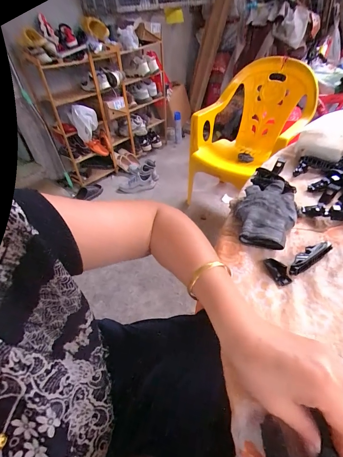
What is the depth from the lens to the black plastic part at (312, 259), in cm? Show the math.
Edge pixels: (289, 274), (329, 242)
Actual span across the view ≈ 7.1 cm
Apparent span = √((329 − 289)² + (274 − 242)²) = 51 px
Focal length ≈ 240 px
Depth = focal length × actual span ÷ apparent span = 240 × 7.1 ÷ 51 = 33.4 cm
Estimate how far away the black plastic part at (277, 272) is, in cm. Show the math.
Edge pixels: (270, 258), (283, 286)
Actual span across the view ≈ 4.2 cm
Apparent span = √((283 − 270)² + (286 − 258)²) = 31 px
Depth = focal length × actual span ÷ apparent span = 240 × 4.2 ÷ 31 = 32.5 cm
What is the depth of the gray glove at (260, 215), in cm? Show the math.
Edge pixels: (276, 180), (276, 250)
Actual span across the view ≈ 11.7 cm
Apparent span = 250 − 180 = 70 px
Depth = focal length × actual span ÷ apparent span = 240 × 11.7 ÷ 70 = 40.1 cm
